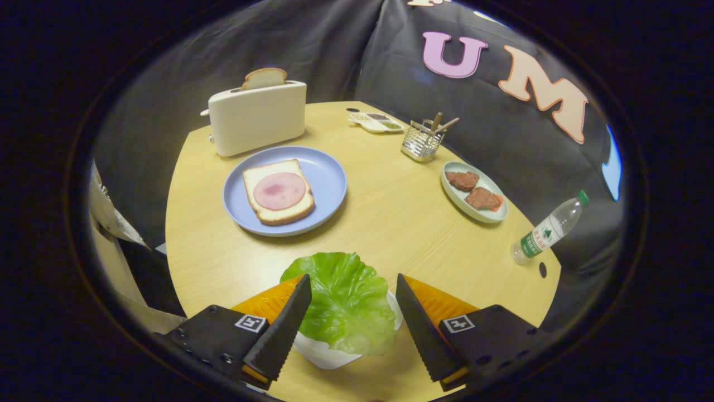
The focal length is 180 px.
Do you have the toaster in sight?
Yes

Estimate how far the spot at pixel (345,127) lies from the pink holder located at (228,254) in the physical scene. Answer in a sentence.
I don't see any pink holder in this image.

